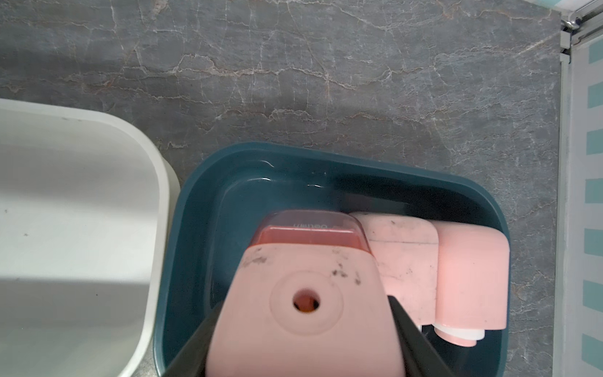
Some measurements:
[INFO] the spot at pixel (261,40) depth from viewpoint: 9.2 inches
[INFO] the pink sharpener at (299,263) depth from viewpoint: 2.9 inches
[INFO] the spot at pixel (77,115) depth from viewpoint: 5.8 inches
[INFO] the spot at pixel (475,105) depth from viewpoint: 10.5 inches
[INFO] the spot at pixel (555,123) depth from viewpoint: 11.2 inches
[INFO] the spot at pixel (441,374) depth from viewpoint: 2.6 inches
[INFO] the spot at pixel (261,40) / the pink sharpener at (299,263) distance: 8.9 inches
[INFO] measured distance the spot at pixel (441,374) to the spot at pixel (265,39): 10.1 inches
